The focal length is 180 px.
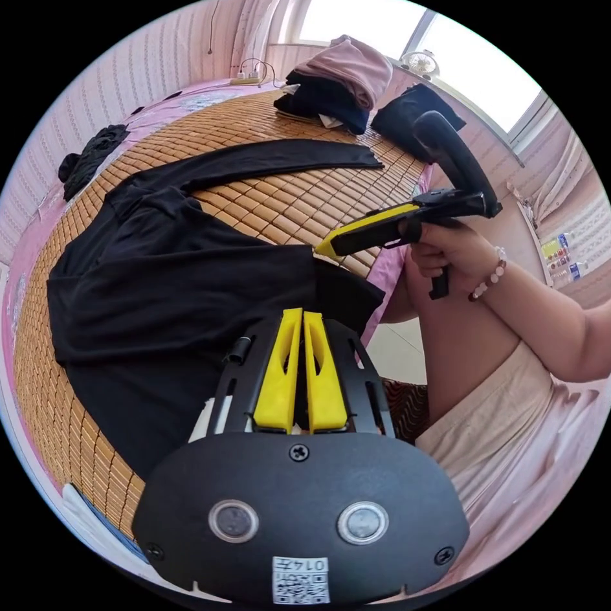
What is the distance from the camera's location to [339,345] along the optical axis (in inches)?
3.58

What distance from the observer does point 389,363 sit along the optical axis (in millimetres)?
681

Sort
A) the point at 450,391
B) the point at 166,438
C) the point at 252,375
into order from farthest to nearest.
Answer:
1. the point at 450,391
2. the point at 166,438
3. the point at 252,375

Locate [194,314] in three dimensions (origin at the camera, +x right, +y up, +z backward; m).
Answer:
(-0.103, -0.008, -0.152)

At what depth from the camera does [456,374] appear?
16.8cm

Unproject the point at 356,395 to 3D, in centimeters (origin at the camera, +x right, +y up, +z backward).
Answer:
(2.1, -3.6, -6.7)

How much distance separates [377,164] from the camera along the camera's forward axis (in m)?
0.30

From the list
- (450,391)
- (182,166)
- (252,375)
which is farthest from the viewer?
(182,166)

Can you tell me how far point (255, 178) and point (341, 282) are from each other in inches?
8.78

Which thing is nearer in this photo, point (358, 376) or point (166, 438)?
point (358, 376)

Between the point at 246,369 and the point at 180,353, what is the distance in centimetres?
11.6

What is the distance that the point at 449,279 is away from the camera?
178 millimetres

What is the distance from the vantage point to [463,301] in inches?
7.11

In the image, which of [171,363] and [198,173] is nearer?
[171,363]

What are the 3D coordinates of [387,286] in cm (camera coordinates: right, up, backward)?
(11.9, 2.8, -24.9)

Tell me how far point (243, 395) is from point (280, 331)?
4.3 cm

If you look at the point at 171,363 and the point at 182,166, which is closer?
the point at 171,363

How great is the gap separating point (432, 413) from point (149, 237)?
0.44 m

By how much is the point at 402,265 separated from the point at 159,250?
1.138 ft

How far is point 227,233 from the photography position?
0.20 meters

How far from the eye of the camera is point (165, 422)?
0.393ft

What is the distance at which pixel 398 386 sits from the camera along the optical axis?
12.36 inches

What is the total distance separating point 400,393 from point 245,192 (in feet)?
1.43
